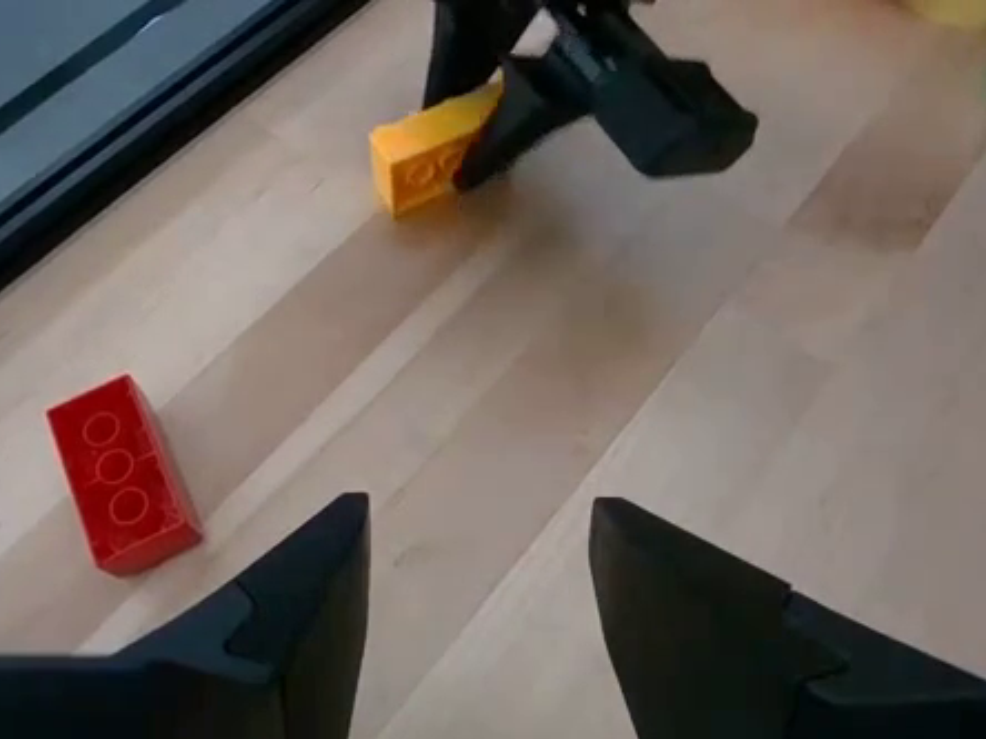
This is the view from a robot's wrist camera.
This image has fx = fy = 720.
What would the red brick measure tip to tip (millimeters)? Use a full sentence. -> A ruler laid along the red brick would read about 67 mm.
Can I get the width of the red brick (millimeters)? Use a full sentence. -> For the red brick, the width is 35 mm.
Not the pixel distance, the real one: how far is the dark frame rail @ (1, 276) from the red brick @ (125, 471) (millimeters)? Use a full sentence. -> Taking depth into account, the dark frame rail and the red brick are 125 mm apart.
